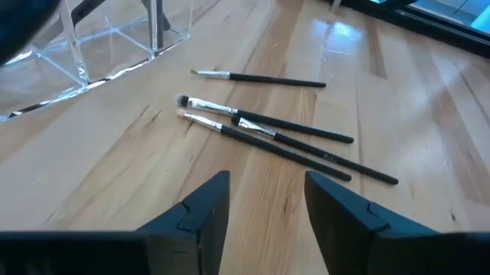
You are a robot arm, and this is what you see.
Work out how far the brushes at x=267, y=134 is from the camera's viewpoint.
around 198 mm
